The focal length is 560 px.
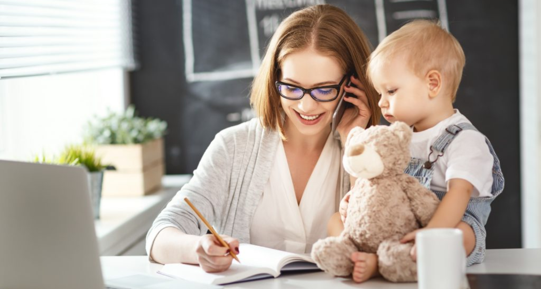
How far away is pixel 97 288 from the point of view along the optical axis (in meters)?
0.95

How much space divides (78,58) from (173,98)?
2.75ft

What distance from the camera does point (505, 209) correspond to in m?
3.21

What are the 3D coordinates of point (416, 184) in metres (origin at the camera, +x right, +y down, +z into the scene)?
(0.27, 0.08, 1.05)

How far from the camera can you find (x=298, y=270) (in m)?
1.21

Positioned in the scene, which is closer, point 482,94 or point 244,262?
point 244,262

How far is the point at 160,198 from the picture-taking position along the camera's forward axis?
2.76m

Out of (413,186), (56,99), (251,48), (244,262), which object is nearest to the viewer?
(413,186)

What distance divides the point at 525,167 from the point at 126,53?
2376mm

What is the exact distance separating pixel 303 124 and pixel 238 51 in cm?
195

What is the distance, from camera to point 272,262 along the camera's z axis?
1182mm

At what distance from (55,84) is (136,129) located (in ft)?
1.53

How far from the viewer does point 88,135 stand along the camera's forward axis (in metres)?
2.77

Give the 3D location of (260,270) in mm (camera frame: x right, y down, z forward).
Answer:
(-21, 259, 1150)

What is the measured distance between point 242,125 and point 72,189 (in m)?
0.84

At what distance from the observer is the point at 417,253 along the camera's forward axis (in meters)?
0.92

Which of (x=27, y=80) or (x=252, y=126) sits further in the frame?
(x=27, y=80)

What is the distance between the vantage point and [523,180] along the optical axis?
124 inches

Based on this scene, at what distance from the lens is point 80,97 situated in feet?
9.99

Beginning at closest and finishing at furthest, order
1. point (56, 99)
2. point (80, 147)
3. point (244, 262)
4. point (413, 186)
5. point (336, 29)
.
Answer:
point (413, 186) < point (244, 262) < point (336, 29) < point (80, 147) < point (56, 99)

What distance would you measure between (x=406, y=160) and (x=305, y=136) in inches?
26.3

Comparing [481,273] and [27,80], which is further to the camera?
[27,80]

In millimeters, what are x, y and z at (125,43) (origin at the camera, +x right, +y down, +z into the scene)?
(-851, -595, 3273)
